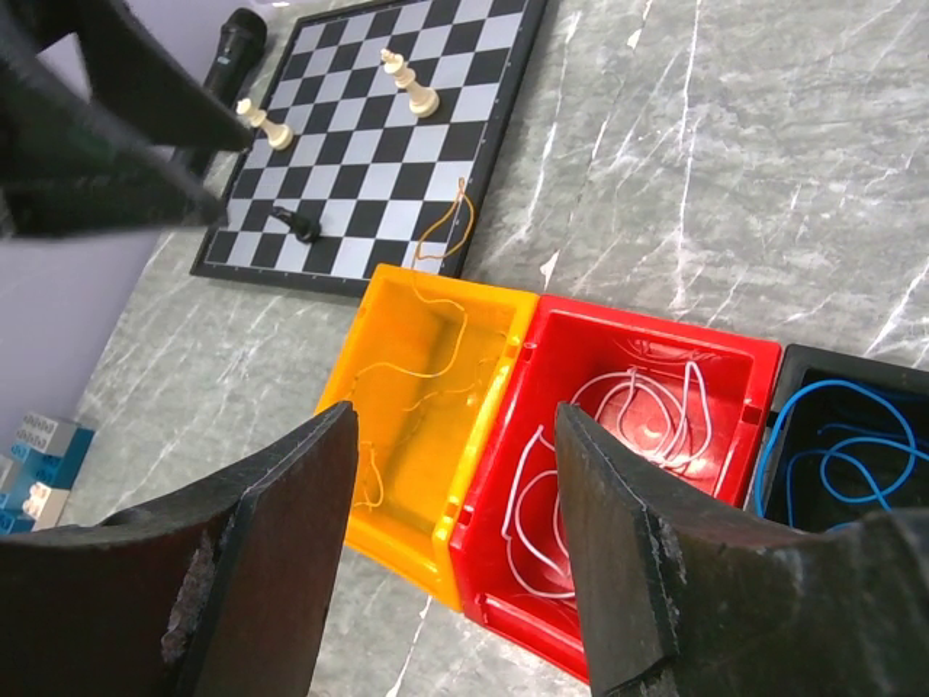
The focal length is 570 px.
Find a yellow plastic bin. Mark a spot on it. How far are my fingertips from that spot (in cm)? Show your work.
Where the fingertips would meet: at (455, 416), depth ~ 14.9 cm
Yellow plastic bin: at (427, 405), depth ~ 41.2 cm
Forward = object depth - fingertip depth = 41.2 - 14.9 = 26.3 cm
Right of the fingertips ~ -2.9 cm
Down from the fingertips ~ 2.5 cm
Total distance = sqrt(forward**2 + right**2 + down**2) = sqrt(26.3**2 + (-2.9)**2 + 2.5**2) = 26.6 cm
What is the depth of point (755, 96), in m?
0.374
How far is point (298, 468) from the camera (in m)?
0.101
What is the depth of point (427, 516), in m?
0.383
